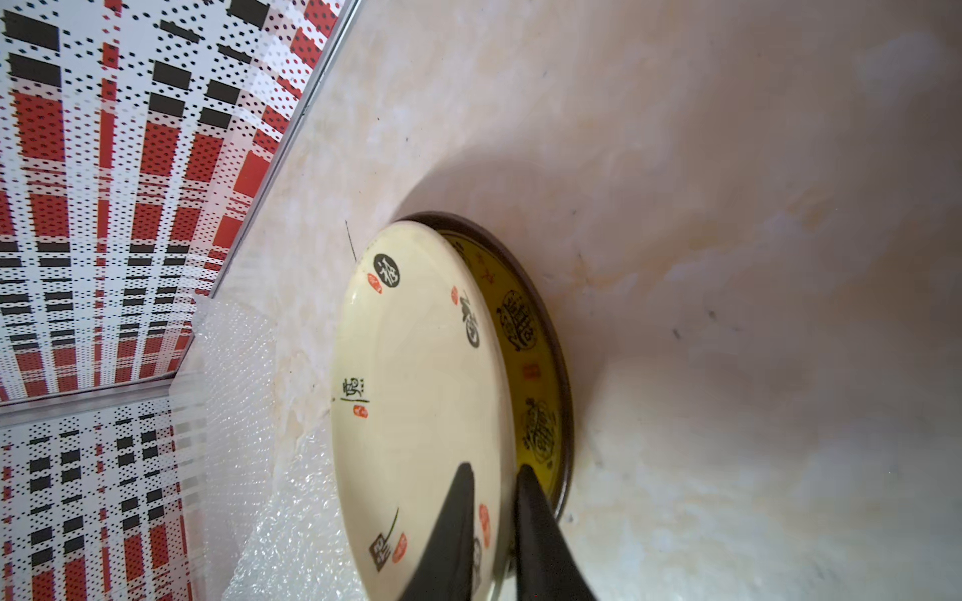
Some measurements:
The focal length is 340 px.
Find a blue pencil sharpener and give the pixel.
Not in frame.
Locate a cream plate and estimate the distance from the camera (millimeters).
(416, 364), 166 millimetres
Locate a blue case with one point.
Not in the image.
